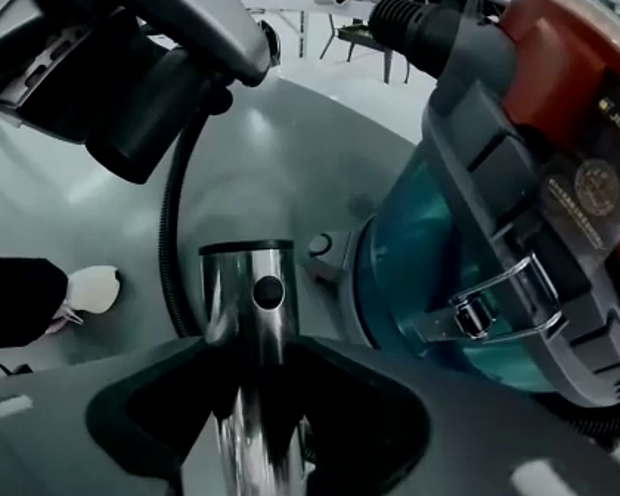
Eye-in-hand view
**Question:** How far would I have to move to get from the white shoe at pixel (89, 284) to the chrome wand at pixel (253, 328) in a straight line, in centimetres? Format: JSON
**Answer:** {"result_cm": 45.9}

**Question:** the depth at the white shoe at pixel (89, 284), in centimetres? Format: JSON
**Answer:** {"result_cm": 30.3}

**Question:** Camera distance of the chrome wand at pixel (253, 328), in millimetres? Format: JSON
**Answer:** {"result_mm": 85}

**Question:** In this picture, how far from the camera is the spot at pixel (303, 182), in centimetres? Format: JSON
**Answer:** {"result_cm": 52.2}

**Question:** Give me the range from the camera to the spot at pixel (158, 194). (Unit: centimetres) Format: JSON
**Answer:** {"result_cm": 45.7}

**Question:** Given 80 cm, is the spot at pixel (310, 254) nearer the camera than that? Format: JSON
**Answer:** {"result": true}

